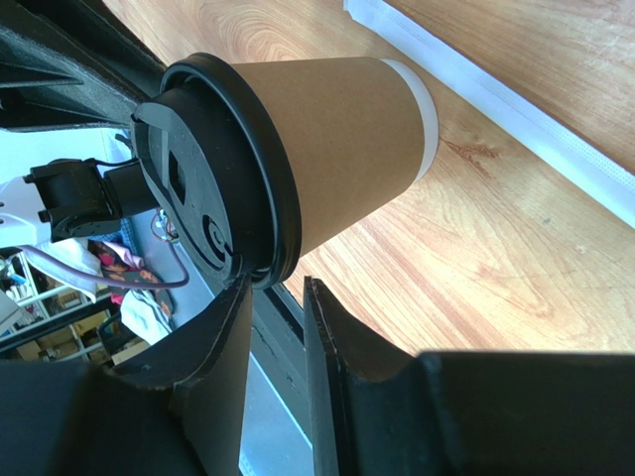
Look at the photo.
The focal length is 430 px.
Question: What depth would a depth sensor at the camera report for the spot at pixel <472, 116>, in m?
Answer: 0.171 metres

Question: What's the range from the camera to the cup seen at <345, 139>, in m?
Answer: 0.147 metres

Question: What's the distance between the cup seen at <345, 139> and the spot at pixel <71, 310>, in m?
Answer: 4.421 metres

Question: How far back from the lens is the spot at pixel <410, 56>, in m?
Answer: 0.182 metres

Question: I'm checking: the spot at pixel <397, 271> further than 0.52 metres from the camera? Yes or no?
Answer: No

